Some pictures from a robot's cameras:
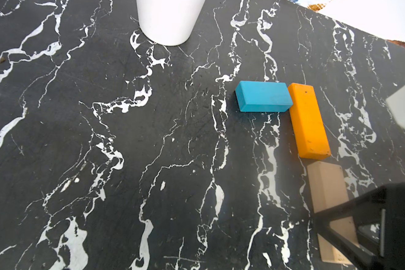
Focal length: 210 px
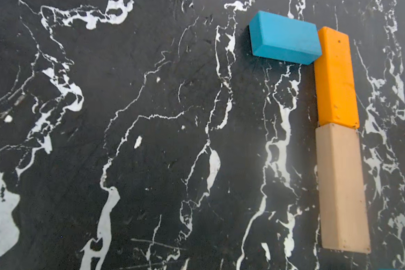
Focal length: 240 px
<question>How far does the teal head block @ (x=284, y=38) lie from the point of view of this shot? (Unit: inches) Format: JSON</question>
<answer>{"value_in": 7.5}</answer>
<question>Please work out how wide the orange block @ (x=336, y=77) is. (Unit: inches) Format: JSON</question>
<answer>{"value_in": 1.3}</answer>
